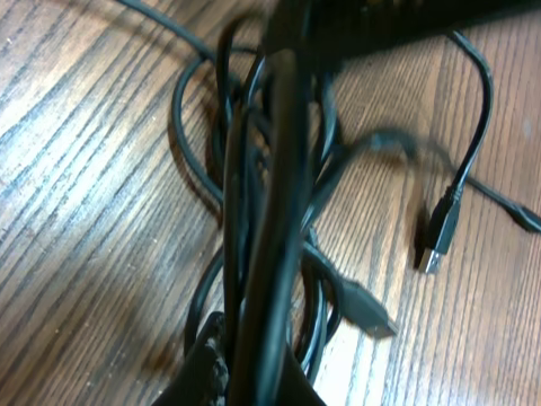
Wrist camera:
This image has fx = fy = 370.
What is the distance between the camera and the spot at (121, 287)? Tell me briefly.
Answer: The spot at (121, 287) appears at a camera distance of 13.1 cm.
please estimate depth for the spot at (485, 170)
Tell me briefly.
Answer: The distance from the camera to the spot at (485, 170) is 24.3 cm.
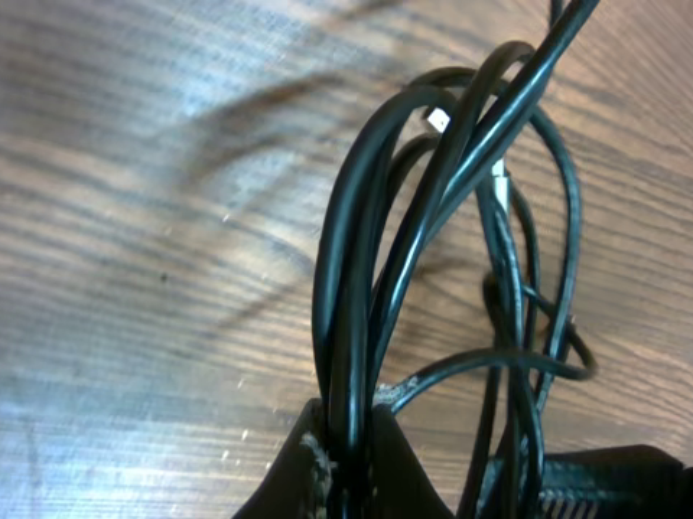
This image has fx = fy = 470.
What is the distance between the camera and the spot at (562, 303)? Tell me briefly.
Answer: The spot at (562, 303) appears at a camera distance of 25.3 cm.
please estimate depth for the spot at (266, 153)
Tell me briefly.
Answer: The distance from the camera to the spot at (266, 153) is 16.7 cm.
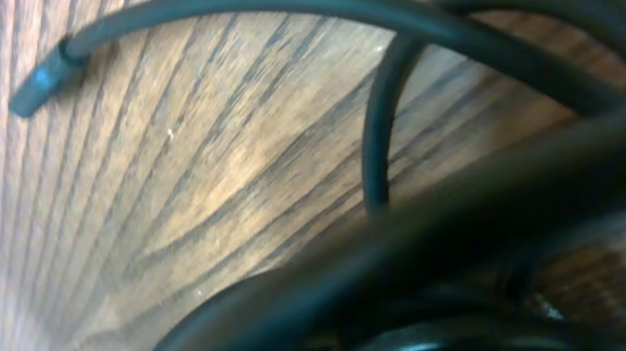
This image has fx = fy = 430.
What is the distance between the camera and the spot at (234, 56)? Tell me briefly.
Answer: The spot at (234, 56) appears at a camera distance of 8.3 cm.
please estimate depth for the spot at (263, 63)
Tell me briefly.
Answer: The distance from the camera to the spot at (263, 63) is 8.1 cm.
